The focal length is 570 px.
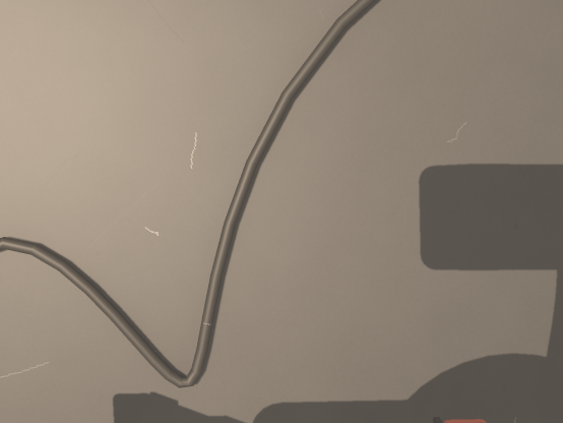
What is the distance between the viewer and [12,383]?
0.167 meters

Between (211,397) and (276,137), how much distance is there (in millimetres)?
79

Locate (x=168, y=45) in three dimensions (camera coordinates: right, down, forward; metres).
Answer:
(-0.031, -0.046, 0.158)

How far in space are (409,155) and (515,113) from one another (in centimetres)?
3.3

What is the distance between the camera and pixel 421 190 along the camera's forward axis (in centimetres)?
16.6

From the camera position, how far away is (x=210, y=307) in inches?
6.43

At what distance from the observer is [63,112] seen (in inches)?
6.26

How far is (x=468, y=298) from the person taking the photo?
170 mm

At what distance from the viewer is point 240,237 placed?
16.5cm

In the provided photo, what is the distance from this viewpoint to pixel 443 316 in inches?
6.70

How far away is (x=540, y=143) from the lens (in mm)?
166

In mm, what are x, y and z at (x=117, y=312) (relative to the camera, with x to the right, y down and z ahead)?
(-47, 29, 163)

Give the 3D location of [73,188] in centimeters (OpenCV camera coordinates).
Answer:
(-5.9, -0.6, 16.1)

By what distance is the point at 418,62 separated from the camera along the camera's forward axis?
162mm
